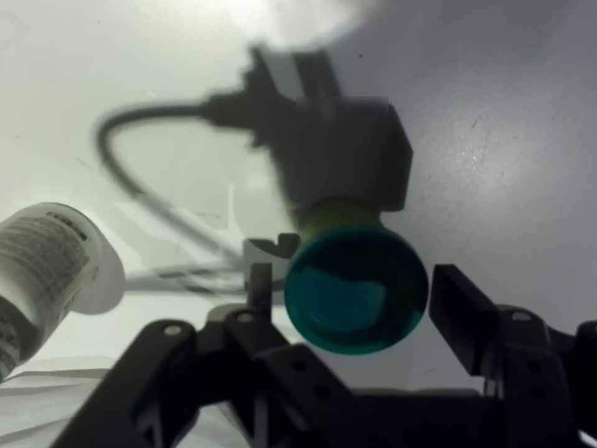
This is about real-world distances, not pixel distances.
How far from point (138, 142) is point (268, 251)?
0.250ft

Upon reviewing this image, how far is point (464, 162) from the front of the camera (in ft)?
0.65

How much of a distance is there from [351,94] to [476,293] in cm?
9.2

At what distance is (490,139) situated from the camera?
0.638ft

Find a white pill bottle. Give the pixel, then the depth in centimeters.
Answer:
(13,274), 15.4 centimeters

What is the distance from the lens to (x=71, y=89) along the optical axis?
0.18m

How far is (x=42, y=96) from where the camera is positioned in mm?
186

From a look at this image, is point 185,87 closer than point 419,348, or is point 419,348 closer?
point 185,87

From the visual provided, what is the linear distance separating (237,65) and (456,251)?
12.8 cm

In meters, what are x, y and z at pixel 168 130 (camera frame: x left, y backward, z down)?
(0.056, -0.192, -0.040)

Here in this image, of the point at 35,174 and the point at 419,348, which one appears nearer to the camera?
the point at 35,174

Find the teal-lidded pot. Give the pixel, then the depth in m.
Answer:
(356, 289), 0.163 m

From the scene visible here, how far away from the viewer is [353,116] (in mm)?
191

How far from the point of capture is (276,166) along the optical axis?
19.9cm

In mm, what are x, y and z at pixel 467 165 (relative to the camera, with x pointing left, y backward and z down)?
(-72, -199, -25)

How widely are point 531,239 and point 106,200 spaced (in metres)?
0.19

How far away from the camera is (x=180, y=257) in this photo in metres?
0.22

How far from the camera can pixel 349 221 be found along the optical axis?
6.47 inches
